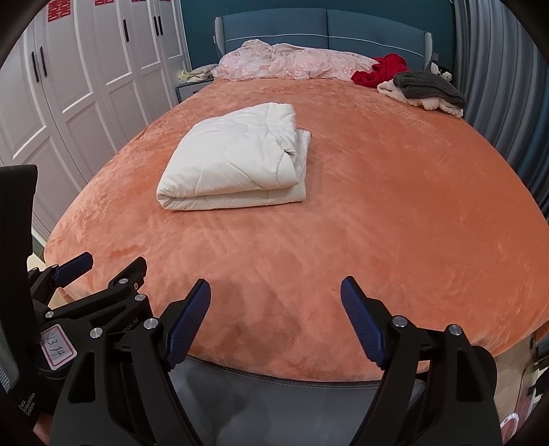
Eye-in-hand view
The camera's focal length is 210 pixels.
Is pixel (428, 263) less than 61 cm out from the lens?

yes

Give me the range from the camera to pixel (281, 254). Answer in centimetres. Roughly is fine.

around 29 cm

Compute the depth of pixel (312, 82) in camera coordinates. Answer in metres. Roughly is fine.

around 1.01 m

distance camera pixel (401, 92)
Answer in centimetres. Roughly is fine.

around 81 cm

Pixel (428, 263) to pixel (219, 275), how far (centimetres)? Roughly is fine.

around 31 cm

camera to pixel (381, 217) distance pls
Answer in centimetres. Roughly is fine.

around 33 cm

